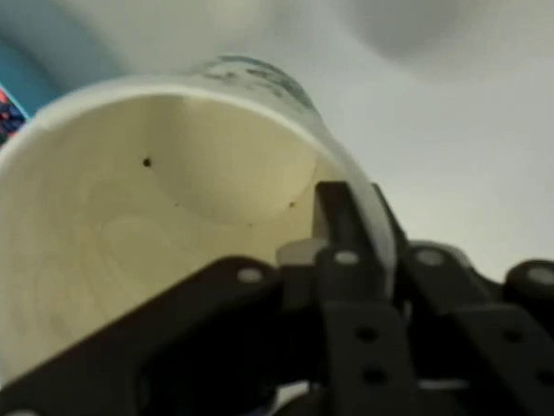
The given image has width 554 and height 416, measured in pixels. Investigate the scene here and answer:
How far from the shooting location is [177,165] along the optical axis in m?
0.21

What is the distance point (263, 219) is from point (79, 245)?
6.1 cm

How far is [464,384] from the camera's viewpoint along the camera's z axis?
10.2cm

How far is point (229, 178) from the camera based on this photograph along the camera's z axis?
0.710 feet

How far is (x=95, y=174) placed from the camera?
194 mm

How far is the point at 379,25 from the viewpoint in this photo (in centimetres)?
26.3

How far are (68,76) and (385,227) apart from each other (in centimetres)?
20.3

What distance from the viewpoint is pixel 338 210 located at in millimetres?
152

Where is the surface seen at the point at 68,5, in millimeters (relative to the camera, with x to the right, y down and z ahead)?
(-88, -86, 279)

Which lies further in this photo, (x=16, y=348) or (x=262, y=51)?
(x=262, y=51)

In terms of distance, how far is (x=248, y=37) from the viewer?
0.897 feet

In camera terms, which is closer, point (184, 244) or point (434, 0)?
point (184, 244)

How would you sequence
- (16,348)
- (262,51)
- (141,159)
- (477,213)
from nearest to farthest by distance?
(16,348) < (141,159) < (262,51) < (477,213)

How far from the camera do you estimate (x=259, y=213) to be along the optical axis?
0.22 m

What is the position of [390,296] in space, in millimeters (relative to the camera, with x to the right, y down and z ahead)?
(20, 16, 129)

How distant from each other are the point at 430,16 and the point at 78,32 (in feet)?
0.48

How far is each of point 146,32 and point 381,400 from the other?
22.7cm

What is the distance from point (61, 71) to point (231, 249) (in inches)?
5.21

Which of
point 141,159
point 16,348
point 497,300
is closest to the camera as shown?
point 497,300

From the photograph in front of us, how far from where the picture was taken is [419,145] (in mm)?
285

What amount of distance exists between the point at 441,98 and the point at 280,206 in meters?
0.09

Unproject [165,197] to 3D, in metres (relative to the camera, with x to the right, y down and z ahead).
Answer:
(-0.036, -0.003, 0.218)

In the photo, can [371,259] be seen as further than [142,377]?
Yes
